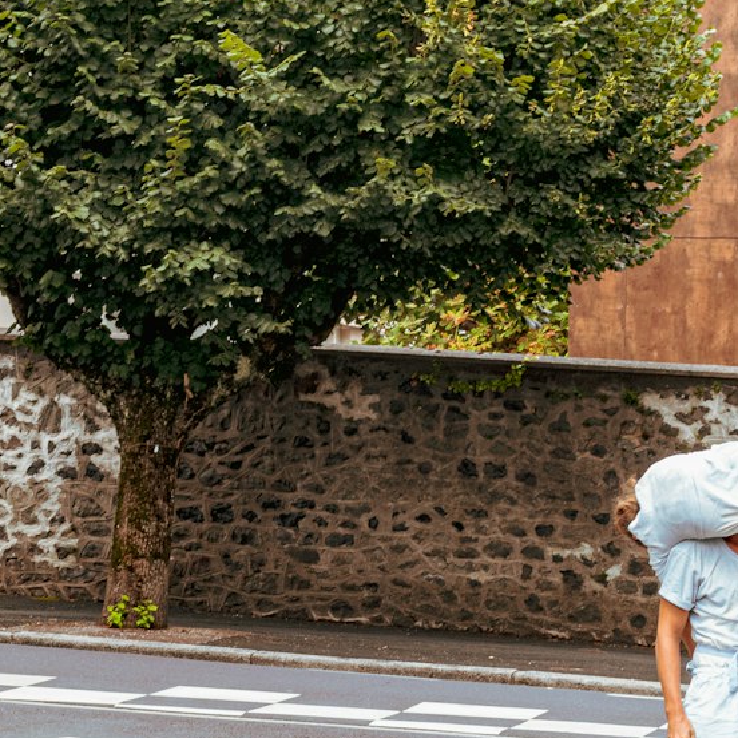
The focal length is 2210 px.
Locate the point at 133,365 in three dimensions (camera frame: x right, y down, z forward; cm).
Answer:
(-208, -3, 1947)

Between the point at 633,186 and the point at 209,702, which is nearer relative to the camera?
the point at 209,702

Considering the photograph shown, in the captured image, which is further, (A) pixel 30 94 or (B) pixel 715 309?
(B) pixel 715 309

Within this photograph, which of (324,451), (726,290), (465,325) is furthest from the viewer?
(465,325)

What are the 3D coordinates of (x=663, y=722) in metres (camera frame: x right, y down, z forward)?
(1.99, 2.39, 14.80)

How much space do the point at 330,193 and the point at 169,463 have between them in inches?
126

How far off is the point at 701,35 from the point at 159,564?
6885mm

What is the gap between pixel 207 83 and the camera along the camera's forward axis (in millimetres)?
18392

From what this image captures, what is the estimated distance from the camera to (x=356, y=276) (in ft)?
63.3

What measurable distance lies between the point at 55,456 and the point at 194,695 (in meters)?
8.43

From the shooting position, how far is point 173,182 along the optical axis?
59.8ft

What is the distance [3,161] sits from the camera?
18828 mm

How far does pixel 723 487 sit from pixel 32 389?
17.3m

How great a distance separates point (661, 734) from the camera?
14017 mm

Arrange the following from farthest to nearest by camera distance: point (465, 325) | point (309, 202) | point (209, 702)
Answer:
point (465, 325) > point (309, 202) > point (209, 702)

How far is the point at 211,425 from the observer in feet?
75.0

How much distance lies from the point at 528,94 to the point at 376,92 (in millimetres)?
1401

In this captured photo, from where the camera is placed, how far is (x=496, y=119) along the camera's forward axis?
1850cm

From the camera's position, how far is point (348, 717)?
1443cm

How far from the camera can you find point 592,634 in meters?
21.5

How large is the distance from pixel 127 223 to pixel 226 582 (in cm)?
561

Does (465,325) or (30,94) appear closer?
(30,94)

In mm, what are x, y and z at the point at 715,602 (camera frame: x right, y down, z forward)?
(1120, 752, 7084)
